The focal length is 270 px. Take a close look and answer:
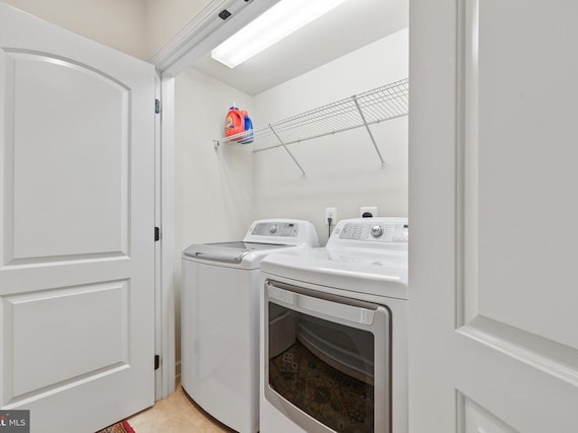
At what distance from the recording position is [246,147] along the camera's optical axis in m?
2.54

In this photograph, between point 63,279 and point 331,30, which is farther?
point 331,30

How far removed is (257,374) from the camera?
4.30ft

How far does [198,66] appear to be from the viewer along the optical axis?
6.97ft

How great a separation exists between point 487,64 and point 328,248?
1.29 meters

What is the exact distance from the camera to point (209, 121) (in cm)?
223

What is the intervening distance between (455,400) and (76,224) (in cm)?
168

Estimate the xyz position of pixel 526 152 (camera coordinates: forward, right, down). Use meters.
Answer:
(0.37, 0.32, -0.09)

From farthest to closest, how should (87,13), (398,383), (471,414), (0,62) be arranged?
1. (87,13)
2. (0,62)
3. (398,383)
4. (471,414)

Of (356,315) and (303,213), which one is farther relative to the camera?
(303,213)

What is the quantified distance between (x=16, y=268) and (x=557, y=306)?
1.81m

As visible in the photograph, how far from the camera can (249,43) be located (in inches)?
72.2

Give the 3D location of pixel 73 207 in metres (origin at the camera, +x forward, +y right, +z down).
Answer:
(1.37, -1.11, -0.05)

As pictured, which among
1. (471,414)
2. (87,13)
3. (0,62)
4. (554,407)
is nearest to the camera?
(554,407)

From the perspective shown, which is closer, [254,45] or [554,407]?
[554,407]

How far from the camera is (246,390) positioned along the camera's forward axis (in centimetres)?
131

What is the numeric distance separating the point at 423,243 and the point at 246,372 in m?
1.13

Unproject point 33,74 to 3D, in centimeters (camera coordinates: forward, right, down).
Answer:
(125, -121, -67)

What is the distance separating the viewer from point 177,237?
77.8 inches

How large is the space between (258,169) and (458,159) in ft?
7.22

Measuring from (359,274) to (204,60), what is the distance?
2.01m

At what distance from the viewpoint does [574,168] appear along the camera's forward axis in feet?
1.06

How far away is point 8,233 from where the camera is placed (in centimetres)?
120
